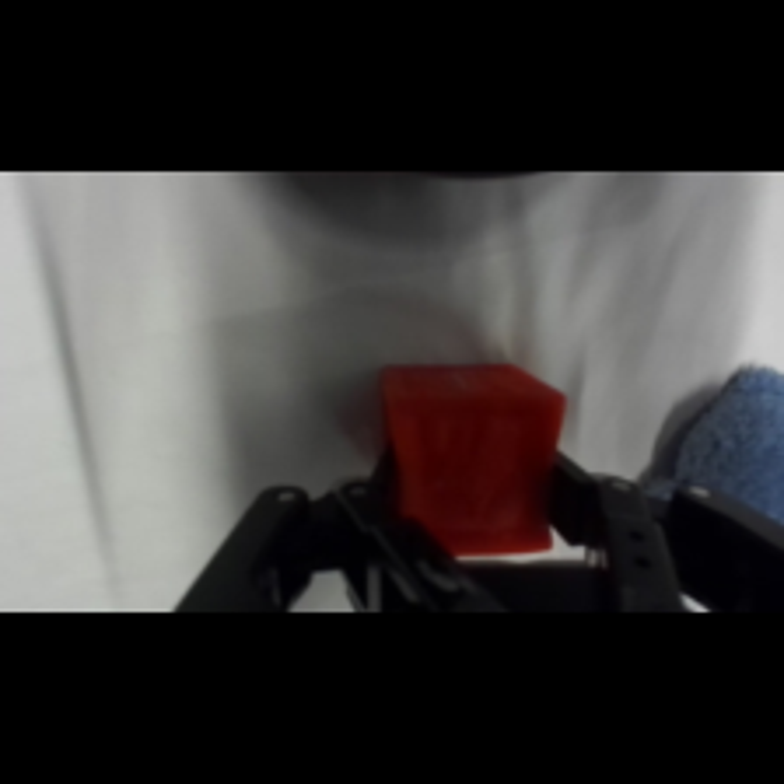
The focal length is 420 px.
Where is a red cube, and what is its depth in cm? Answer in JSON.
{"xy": [474, 446], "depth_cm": 13.0}
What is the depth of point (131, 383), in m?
0.168
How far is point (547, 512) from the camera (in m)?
0.136
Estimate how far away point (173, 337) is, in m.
0.165
